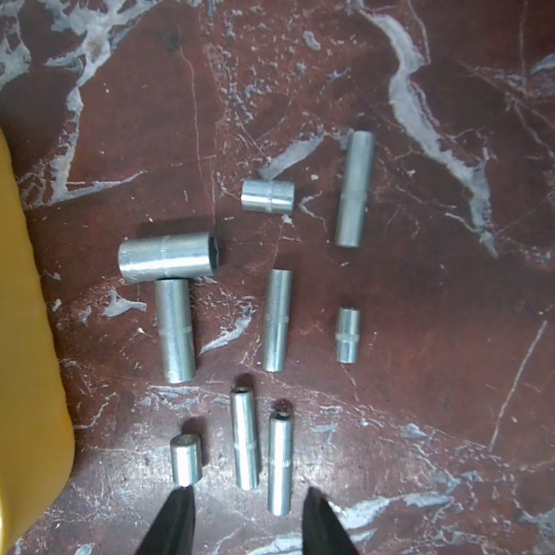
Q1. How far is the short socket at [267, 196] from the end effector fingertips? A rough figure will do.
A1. Approximately 0.12m.

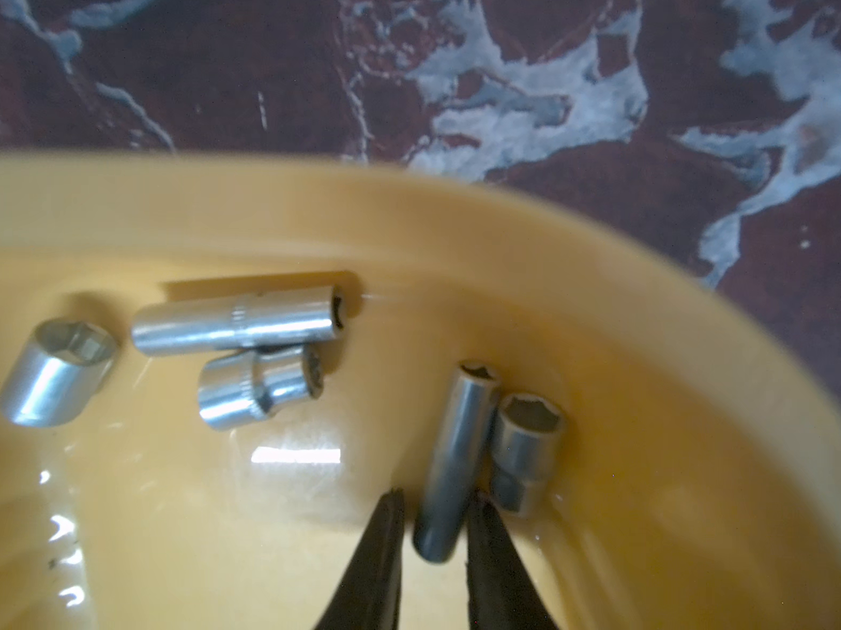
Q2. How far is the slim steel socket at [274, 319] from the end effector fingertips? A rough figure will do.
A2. Approximately 0.06m.

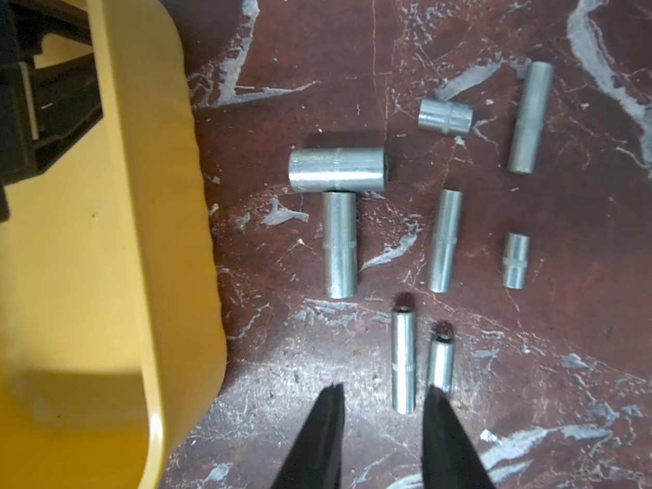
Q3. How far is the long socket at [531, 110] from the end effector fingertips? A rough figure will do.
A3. Approximately 0.13m.

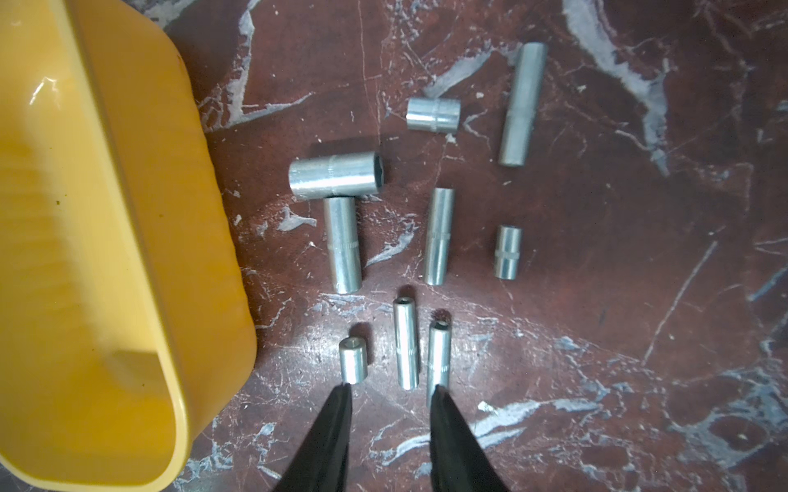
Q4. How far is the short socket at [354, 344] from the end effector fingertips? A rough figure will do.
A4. Approximately 0.07m.

